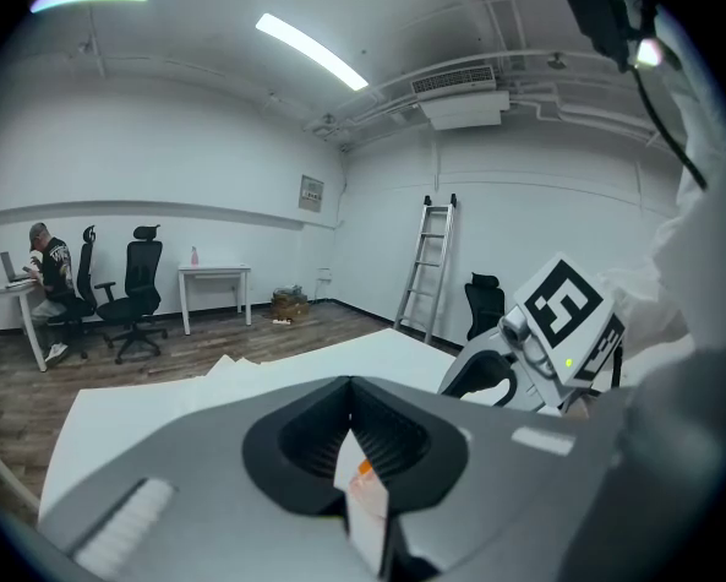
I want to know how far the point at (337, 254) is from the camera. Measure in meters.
3.005 m

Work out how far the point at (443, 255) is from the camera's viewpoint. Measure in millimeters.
1881 mm

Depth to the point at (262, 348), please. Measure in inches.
59.6 in

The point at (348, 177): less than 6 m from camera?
yes

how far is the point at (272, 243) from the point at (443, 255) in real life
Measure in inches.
84.1 in

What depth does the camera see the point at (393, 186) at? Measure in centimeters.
233.7 cm

